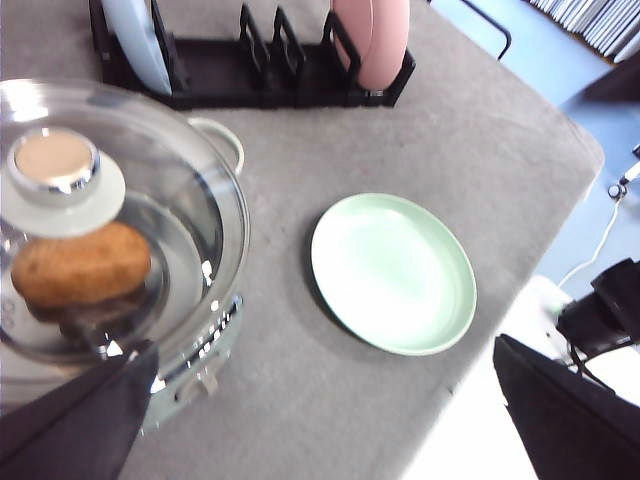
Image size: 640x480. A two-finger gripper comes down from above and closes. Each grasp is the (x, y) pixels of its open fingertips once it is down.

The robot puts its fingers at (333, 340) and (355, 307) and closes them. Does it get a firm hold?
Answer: Yes

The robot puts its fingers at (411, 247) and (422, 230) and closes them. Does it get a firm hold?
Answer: No

